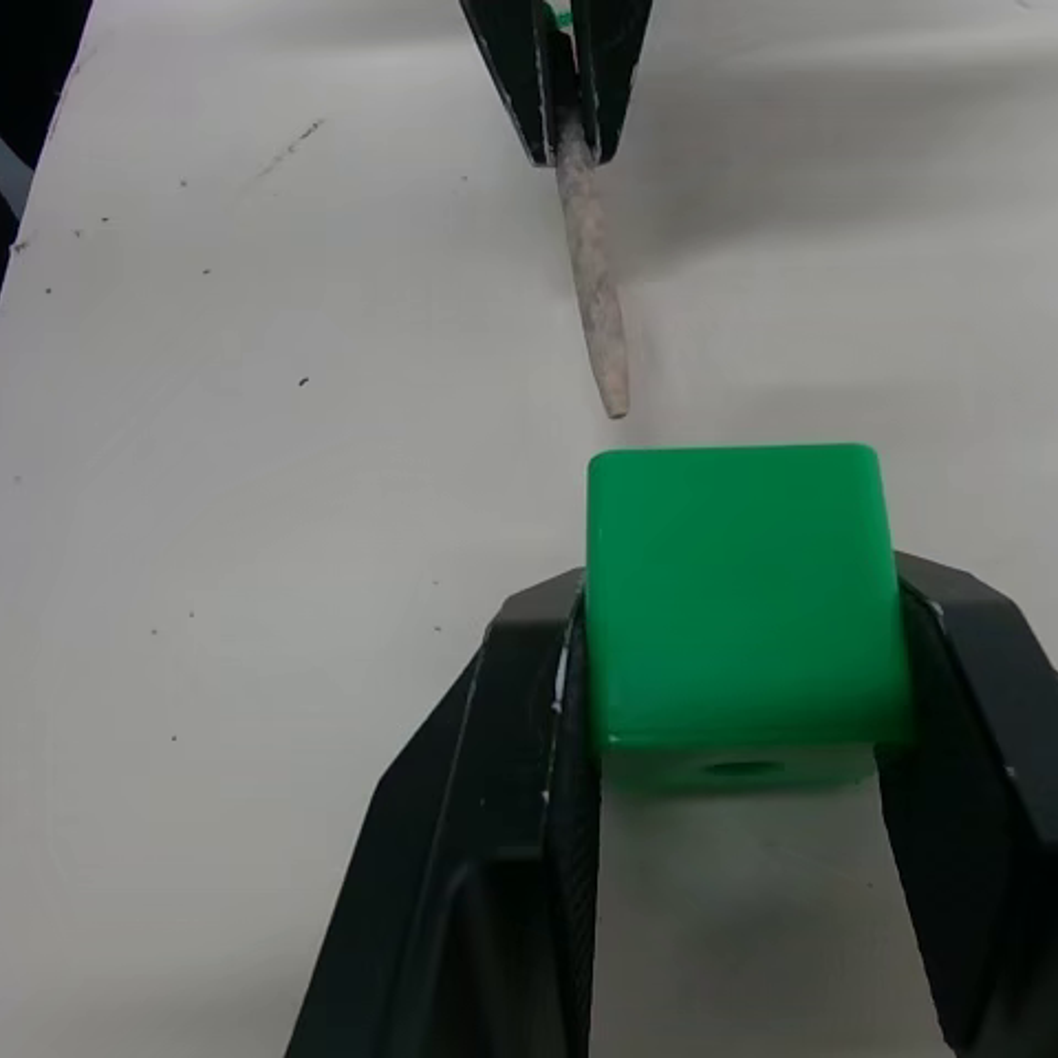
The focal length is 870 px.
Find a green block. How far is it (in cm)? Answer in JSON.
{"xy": [743, 620], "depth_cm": 7.5}
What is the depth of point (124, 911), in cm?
9.2
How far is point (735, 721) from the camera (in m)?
0.072
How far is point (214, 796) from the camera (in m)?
0.097
